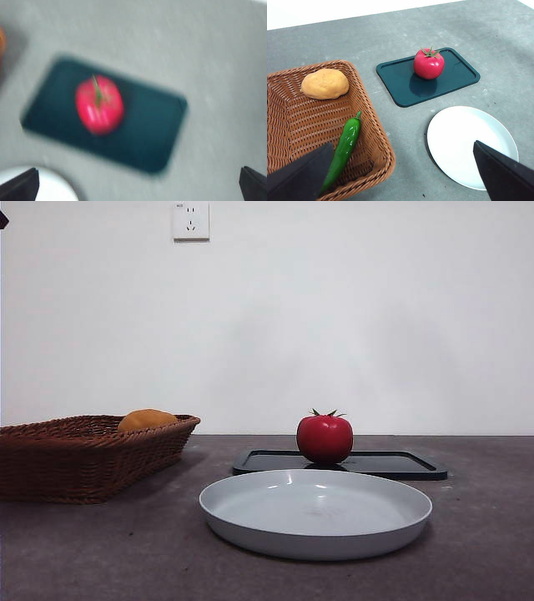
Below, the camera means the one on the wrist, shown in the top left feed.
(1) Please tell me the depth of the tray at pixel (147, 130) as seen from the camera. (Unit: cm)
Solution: 48.3
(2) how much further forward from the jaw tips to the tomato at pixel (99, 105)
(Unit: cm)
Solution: 29.4
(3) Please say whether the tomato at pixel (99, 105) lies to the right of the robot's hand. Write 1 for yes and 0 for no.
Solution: 0
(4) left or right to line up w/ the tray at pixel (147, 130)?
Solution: right
